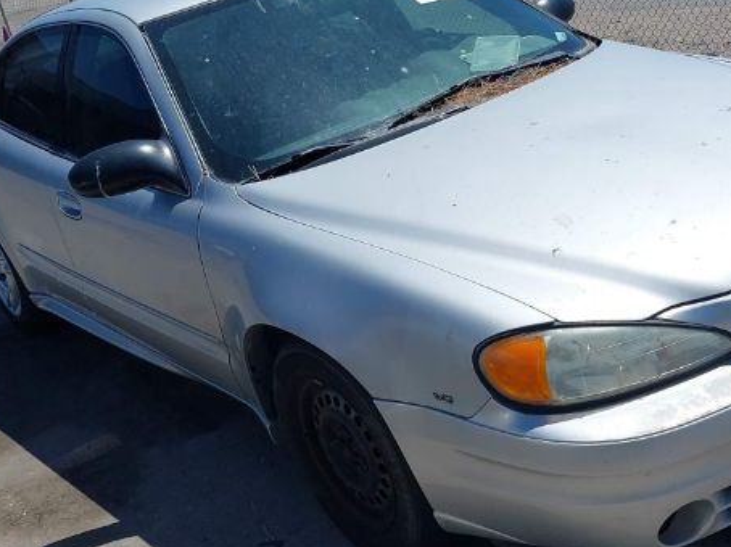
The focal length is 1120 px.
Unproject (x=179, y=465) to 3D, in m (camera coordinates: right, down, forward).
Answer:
(-0.67, 0.70, 4.16)

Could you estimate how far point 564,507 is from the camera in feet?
8.36

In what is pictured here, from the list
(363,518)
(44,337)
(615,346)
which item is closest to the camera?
(615,346)

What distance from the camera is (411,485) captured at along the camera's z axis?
2938 millimetres

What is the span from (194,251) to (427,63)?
107cm

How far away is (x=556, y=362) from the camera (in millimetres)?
2521

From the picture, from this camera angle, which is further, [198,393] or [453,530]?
[198,393]

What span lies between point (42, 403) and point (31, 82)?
1372 millimetres

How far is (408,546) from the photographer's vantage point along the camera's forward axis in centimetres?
311

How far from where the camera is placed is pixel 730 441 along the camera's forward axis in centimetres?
250

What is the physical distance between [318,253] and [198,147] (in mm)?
744

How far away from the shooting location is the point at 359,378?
9.40ft

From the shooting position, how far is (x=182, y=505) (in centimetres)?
390

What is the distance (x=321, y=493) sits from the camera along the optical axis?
3.41 meters

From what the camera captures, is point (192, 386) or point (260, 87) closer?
point (260, 87)

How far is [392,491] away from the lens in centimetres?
307

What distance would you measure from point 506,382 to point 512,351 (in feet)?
0.24

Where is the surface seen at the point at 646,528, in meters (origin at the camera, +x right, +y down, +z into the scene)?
(0.64, 0.58, 2.56)

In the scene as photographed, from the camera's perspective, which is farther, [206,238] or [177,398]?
[177,398]

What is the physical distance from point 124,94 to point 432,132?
117 cm

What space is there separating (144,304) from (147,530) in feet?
2.50

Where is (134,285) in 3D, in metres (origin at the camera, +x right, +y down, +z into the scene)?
(-0.81, 0.04, 3.98)

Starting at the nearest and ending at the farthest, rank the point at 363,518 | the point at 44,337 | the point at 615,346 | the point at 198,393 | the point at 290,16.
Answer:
the point at 615,346, the point at 363,518, the point at 290,16, the point at 198,393, the point at 44,337
